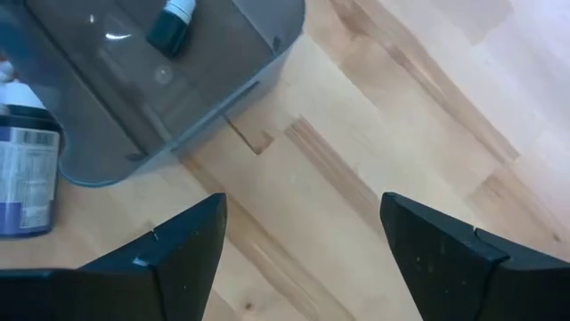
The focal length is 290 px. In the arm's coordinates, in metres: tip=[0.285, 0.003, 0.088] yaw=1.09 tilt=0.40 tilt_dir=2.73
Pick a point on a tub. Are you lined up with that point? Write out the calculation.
Tub: pixel (134, 89)
Spot straight below the gripper: (303, 192)
Offset right in the picture ~ -0.123 m
Offset up in the picture ~ 0.074 m
Picture right, in the arm's axes = (cos(yaw), sin(yaw)) = (cos(1.09), sin(1.09)) = (0.462, 0.887)
Picture up, in the arm's axes = (-sin(yaw), cos(yaw)) = (-0.887, 0.462)
Move = offset right * picture right + offset up * picture up = -0.123 * (0.462, 0.887) + 0.074 * (-0.887, 0.462) = (-0.122, -0.075) m
New position = tip + move = (0.285, 0.003) + (-0.122, -0.075) = (0.163, -0.072) m
Distance to move = sqrt((-0.122)**2 + (-0.075)**2) = 0.143 m
Lined up (within 0.02 m)? 0.143 >= 0.02, so no
